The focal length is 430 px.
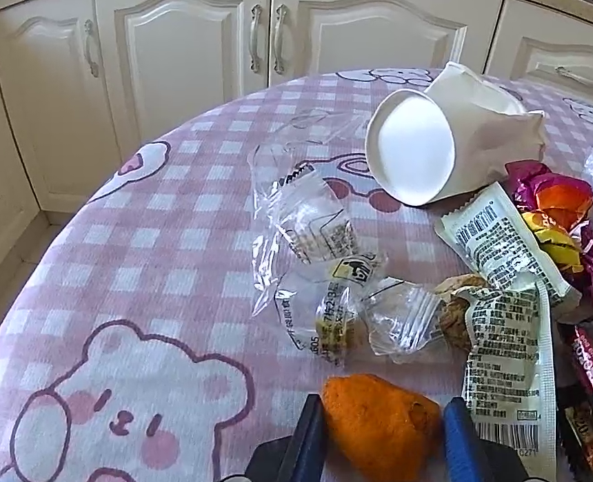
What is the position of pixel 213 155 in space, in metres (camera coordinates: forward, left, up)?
(0.230, 0.047, 0.047)

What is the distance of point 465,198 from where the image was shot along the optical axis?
0.199 meters

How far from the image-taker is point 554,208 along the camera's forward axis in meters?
0.150

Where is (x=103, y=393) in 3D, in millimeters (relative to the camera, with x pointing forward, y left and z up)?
(128, 68, -48)

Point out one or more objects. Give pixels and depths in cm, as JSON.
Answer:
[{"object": "white printed wrapper", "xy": [505, 255], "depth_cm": 14.7}, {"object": "pink checked round table", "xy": [143, 282], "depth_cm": 16.3}, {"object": "orange peel", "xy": [381, 438], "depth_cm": 10.3}, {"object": "tipped white paper cup", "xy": [426, 144], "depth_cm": 17.7}]

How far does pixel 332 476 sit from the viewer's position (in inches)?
4.24

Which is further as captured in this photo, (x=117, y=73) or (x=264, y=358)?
(x=117, y=73)

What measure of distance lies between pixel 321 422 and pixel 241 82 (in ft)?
2.712

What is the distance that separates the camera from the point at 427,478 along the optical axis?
0.105m

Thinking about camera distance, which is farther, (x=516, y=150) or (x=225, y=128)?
(x=225, y=128)

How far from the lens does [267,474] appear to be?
83 mm

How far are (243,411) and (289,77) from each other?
2.549 feet

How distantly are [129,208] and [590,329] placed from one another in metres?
0.204

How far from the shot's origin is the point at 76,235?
0.184 metres

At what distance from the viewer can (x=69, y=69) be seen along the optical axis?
0.874 metres

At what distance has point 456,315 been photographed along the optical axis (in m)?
0.131

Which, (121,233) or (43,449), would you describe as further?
(121,233)
